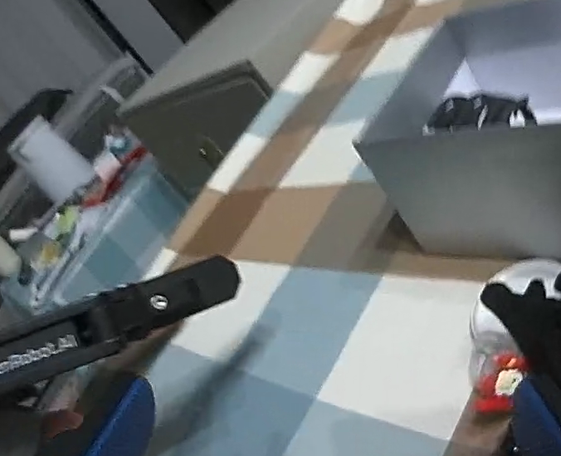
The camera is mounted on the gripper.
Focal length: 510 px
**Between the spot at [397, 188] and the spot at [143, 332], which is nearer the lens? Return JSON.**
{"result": "spot at [143, 332]"}

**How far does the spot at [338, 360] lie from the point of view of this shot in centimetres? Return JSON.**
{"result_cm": 20.6}

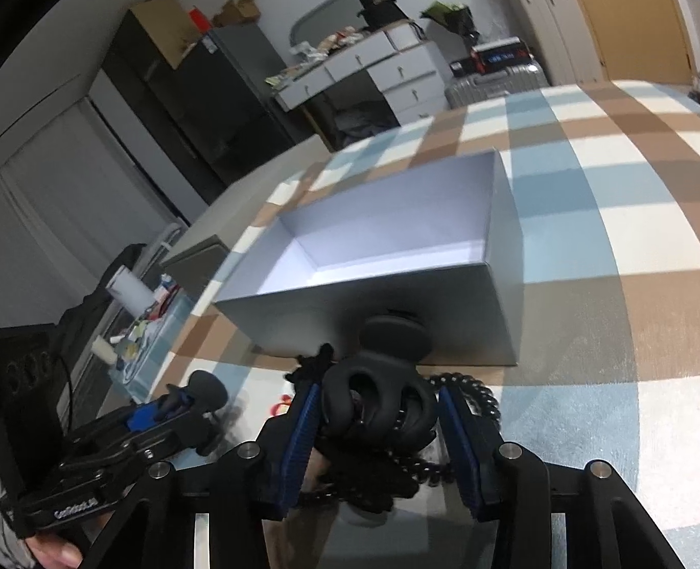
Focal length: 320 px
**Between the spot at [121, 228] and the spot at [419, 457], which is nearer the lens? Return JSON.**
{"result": "spot at [419, 457]"}

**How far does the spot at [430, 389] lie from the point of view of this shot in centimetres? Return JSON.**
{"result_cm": 11.3}

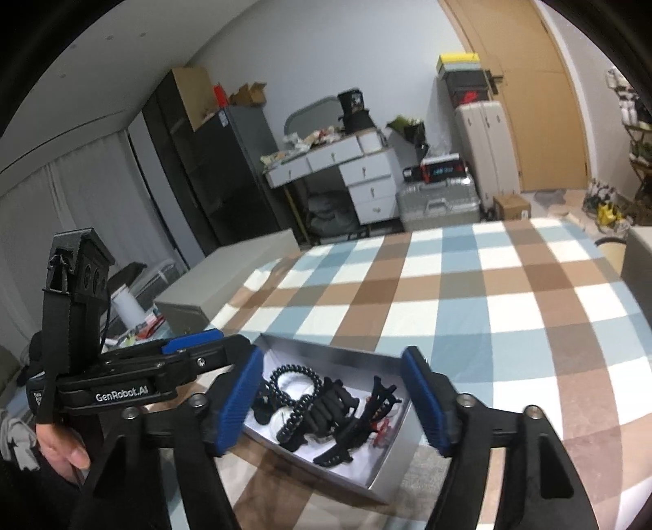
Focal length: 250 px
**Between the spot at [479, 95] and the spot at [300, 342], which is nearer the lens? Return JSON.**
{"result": "spot at [300, 342]"}

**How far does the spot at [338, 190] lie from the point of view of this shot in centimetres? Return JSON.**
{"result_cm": 199.8}

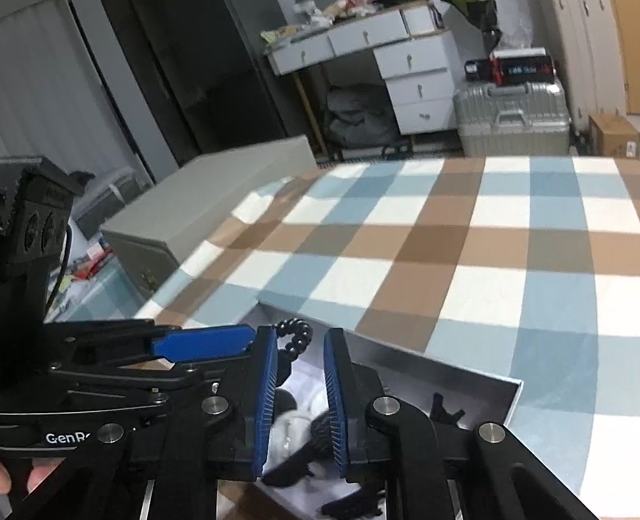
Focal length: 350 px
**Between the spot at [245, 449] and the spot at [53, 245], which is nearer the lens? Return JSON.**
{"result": "spot at [245, 449]"}

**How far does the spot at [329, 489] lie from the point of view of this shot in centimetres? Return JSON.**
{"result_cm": 17.0}

